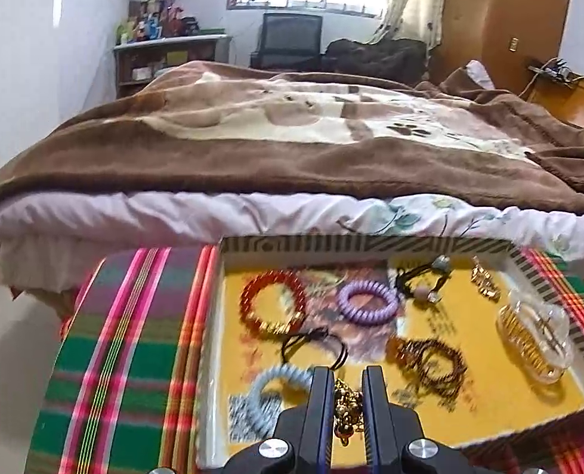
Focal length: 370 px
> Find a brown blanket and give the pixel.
(293, 145)
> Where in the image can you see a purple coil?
(368, 301)
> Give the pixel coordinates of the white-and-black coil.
I can't tell, because I don't see any white-and-black coil.
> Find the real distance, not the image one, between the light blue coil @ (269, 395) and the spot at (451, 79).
Around 201.8 cm.
